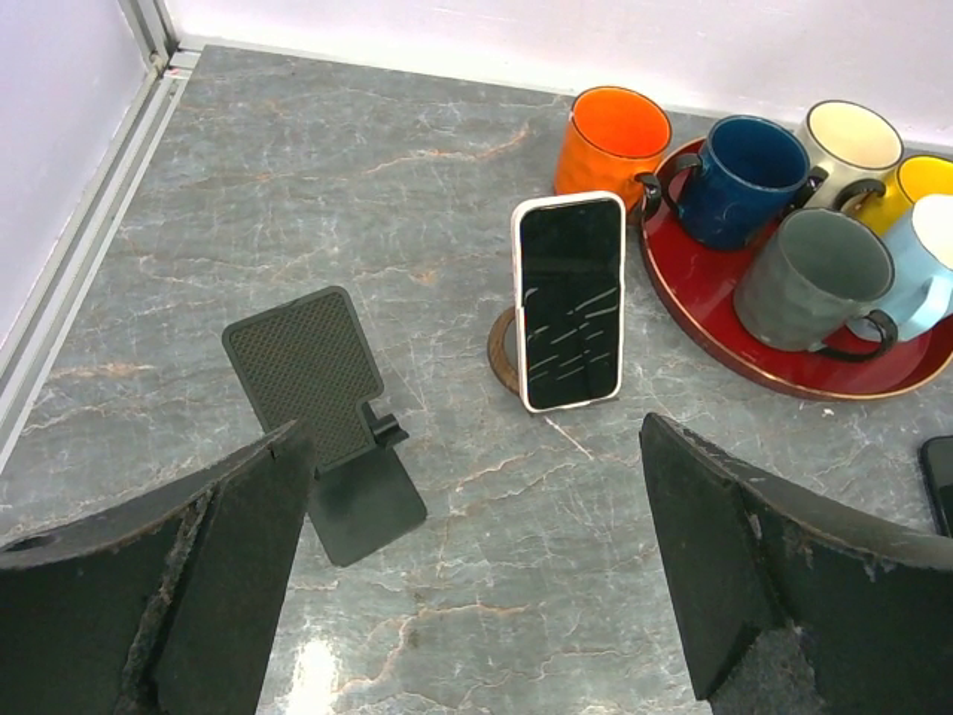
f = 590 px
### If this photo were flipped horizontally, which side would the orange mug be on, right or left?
left

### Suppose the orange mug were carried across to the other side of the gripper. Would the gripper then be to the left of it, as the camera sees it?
no

